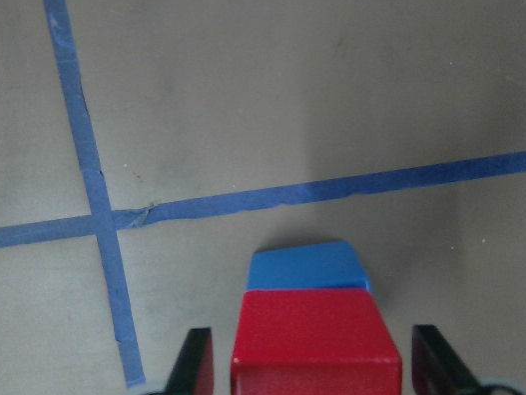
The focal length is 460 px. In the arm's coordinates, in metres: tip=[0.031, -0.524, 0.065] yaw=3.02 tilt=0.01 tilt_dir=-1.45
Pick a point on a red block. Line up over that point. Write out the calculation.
Red block: at (315, 355)
Going straight down, the gripper lands at: (310, 347)
Offset right in the picture ≈ 0.000 m
Offset up in the picture ≈ 0.010 m
Picture right, in the arm's axes = (cos(yaw), sin(yaw)) = (cos(3.02), sin(3.02)) = (-0.993, 0.121)
Picture up, in the arm's axes = (-sin(yaw), cos(yaw)) = (-0.121, -0.993)
Move = offset right * picture right + offset up * picture up = 0.000 * (-0.993, 0.121) + 0.010 * (-0.121, -0.993) = (-0.001, -0.010) m
Goal = tip + move = (0.031, -0.524) + (-0.001, -0.010) = (0.030, -0.534) m
Distance to move = sqrt((-0.001)^2 + (-0.010)^2) = 0.010 m
Lined up before moving (within 0.02 m)? 0.010 < 0.02, so yes
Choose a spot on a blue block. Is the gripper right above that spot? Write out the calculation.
Blue block: at (324, 265)
Going straight down, the gripper lands at: (310, 347)
Offset right in the picture ≈ 0.009 m
Offset up in the picture ≈ 0.018 m
Picture right, in the arm's axes = (cos(yaw), sin(yaw)) = (cos(3.02), sin(3.02)) = (-0.993, 0.121)
Picture up, in the arm's axes = (-sin(yaw), cos(yaw)) = (-0.121, -0.993)
Move = offset right * picture right + offset up * picture up = 0.009 * (-0.993, 0.121) + 0.018 * (-0.121, -0.993) = (-0.011, -0.017) m
Goal = tip + move = (0.031, -0.524) + (-0.011, -0.017) = (0.020, -0.541) m
Distance to move = sqrt((-0.011)^2 + (-0.017)^2) = 0.02025 m
Lined up (within 0.02 m)? 0.02025 >= 0.02, so no
